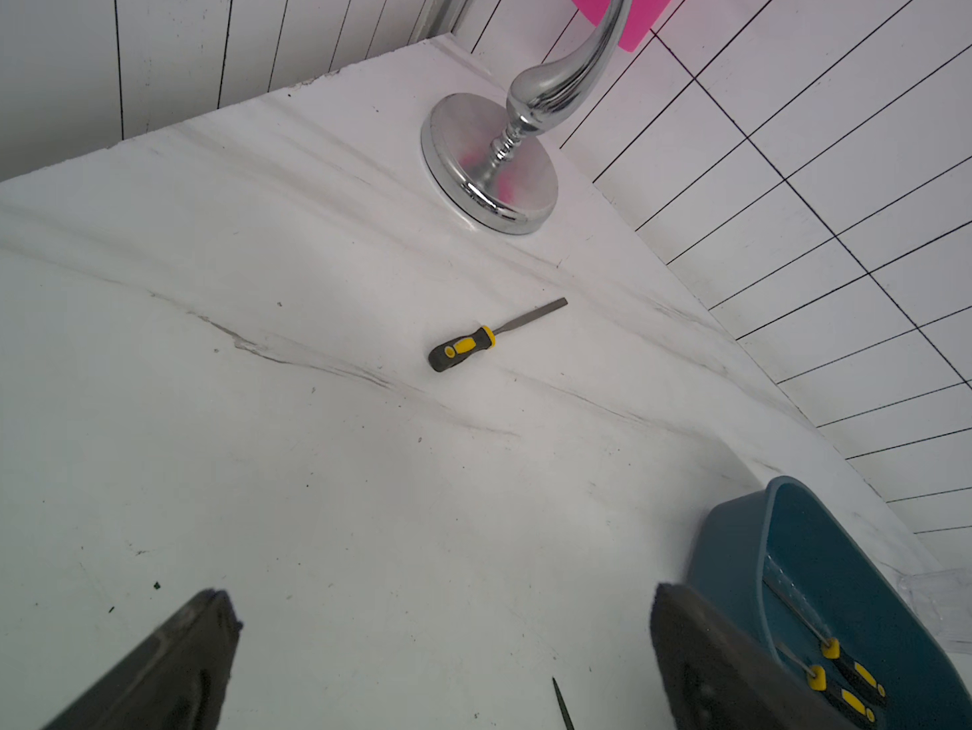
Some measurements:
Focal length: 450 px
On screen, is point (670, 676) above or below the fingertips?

Below.

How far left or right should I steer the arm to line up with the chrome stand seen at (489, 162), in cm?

Right: 6.1 centimetres.

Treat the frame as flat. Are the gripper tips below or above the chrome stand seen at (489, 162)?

Below.

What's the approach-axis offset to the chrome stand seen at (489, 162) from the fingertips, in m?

About 0.379 metres.

